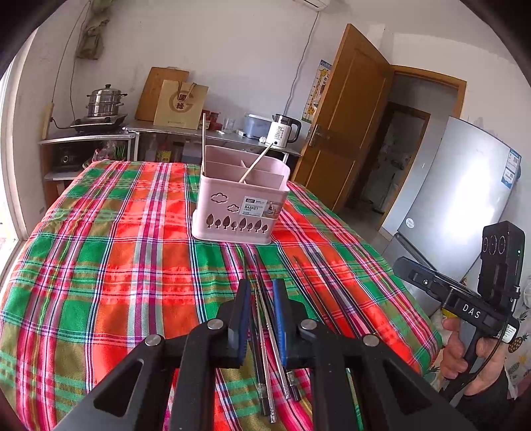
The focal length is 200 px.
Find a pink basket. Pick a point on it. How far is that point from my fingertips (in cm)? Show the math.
Where the fingertips would meet: at (262, 285), depth ≈ 13.1 cm
Pink basket: at (239, 206), depth ≈ 32.2 cm
Forward = object depth − fingertip depth = 32.2 − 13.1 = 19.1 cm
Right of the fingertips ≈ -3.7 cm
Down from the fingertips ≈ -7.6 cm
Total distance = √(forward² + right² + down²) = √(19.1² + (-3.7)² + (-7.6)²) = 20.9 cm
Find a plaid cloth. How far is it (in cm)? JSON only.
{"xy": [116, 265], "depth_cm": 22.6}
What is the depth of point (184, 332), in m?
0.193
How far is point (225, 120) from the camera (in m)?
1.400
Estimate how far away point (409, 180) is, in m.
2.284
